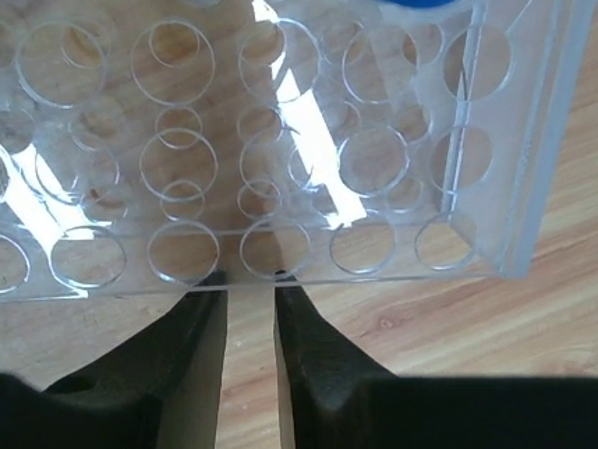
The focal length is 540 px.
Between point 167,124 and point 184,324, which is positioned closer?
point 184,324

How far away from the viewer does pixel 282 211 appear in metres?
0.146

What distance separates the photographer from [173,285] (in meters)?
0.150

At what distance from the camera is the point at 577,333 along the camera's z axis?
0.186 metres

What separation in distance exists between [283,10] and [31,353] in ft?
0.382

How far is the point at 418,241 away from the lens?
0.521 ft

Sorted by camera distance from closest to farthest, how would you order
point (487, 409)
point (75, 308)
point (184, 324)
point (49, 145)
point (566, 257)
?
point (487, 409)
point (184, 324)
point (49, 145)
point (75, 308)
point (566, 257)

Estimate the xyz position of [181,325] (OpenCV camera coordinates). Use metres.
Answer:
(-0.022, 0.019, 0.103)

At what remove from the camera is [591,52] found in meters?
0.142

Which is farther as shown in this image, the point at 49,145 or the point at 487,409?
the point at 49,145

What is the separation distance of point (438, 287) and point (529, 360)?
4.9cm

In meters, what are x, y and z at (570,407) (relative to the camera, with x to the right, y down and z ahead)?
(0.016, 0.011, 0.033)

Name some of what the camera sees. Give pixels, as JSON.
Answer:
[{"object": "clear plastic rack", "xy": [207, 122]}]

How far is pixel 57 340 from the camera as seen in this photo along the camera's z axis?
0.497ft

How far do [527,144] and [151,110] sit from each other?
0.100 metres

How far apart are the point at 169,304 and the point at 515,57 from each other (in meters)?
0.113

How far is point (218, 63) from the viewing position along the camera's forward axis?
126 mm

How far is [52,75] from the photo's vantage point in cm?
12.0
